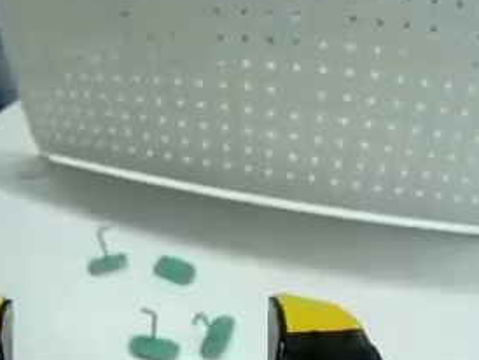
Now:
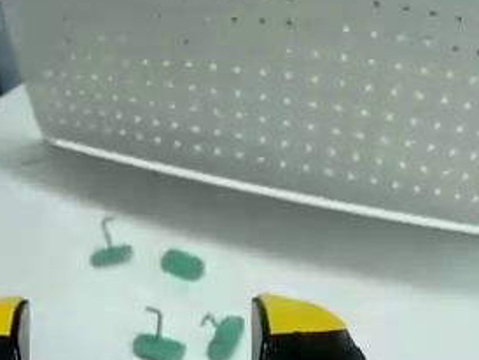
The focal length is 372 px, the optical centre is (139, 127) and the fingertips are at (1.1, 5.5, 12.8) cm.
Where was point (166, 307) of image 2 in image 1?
[160, 309]
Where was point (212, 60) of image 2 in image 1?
[199, 76]
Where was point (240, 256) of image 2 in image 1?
[230, 260]
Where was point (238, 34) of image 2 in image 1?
[223, 51]
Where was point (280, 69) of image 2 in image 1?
[263, 83]
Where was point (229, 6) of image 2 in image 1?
[215, 25]
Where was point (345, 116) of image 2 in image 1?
[325, 125]
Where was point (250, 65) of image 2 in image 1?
[235, 80]
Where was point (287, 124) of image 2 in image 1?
[271, 135]
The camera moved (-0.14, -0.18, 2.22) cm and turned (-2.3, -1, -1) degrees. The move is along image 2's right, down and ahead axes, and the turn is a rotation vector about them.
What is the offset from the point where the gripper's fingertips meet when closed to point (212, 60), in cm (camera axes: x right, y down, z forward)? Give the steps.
Same point in image 1: (199, 76)
Lens distortion: small
Without the rotation = (199, 76) rotated by (2.3, 1, 1) degrees = (207, 62)
Parallax in x = 207 - 212 = -5 px, too small to triangulate
Depth ~ 35.7 cm
Right of the camera ~ 7.2 cm
Down from the camera ~ -6.7 cm
Offset = (right, down, depth) - fingertips = (7.2, -6.7, 35.7) - (1.1, 5.5, 12.8) = (6.1, -12.2, 22.9) cm
Is that point where the fingertips would close? no
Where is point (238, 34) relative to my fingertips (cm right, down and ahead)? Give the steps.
Same point in image 1: (223, 51)
Lens distortion: small
Without the rotation = (223, 51) rotated by (2.3, 1, 1) degrees = (232, 37)
Parallax in x = 232 - 238 = -6 px, too small to triangulate
Depth ~ 32.7 cm
Right of the camera ~ 9.1 cm
Down from the camera ~ -8.7 cm
Offset = (right, down, depth) - fingertips = (9.1, -8.7, 32.7) - (1.1, 5.5, 12.8) = (8.0, -14.2, 19.9) cm
Is that point where the fingertips would close? no
